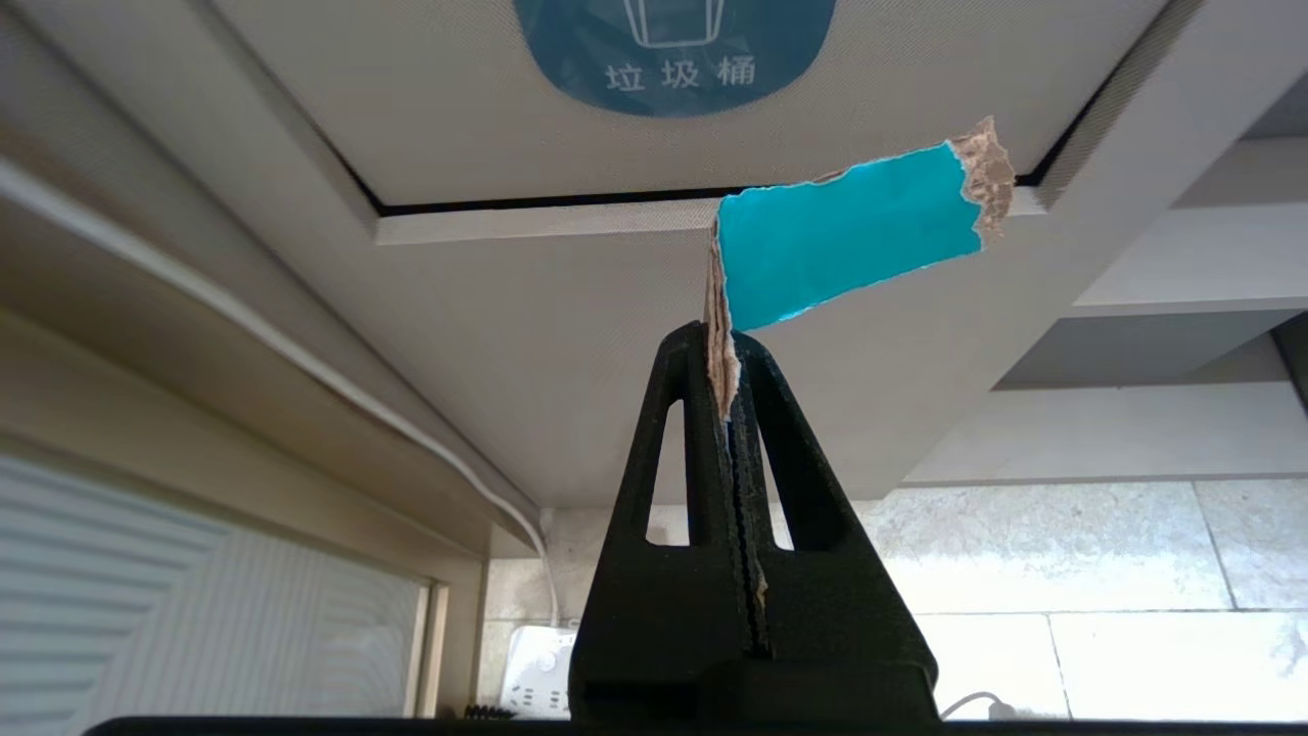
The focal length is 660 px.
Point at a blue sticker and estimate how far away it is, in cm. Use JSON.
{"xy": [647, 57], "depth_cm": 21.8}
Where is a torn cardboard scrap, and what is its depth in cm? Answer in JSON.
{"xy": [814, 238], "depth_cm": 11.6}
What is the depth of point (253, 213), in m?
0.276
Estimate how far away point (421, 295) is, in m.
0.342
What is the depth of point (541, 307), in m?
0.355
